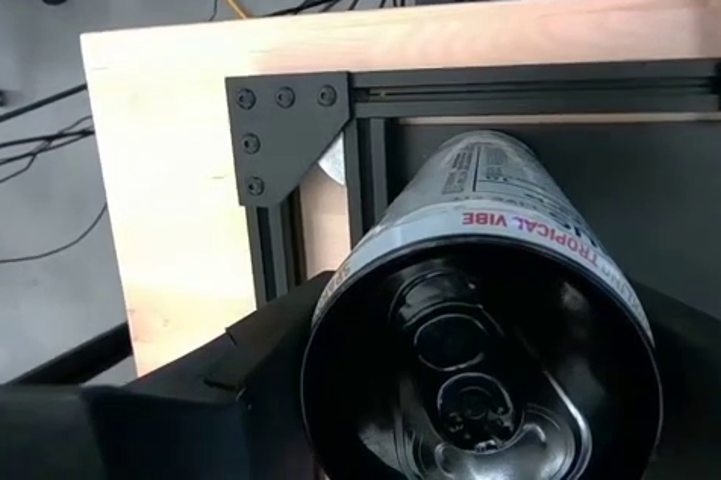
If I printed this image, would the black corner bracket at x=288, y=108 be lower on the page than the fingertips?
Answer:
No.
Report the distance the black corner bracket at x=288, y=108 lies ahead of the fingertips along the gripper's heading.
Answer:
12.2 cm.
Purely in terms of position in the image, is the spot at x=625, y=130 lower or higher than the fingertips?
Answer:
Higher.
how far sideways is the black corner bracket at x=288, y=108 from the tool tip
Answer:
6.9 cm left.
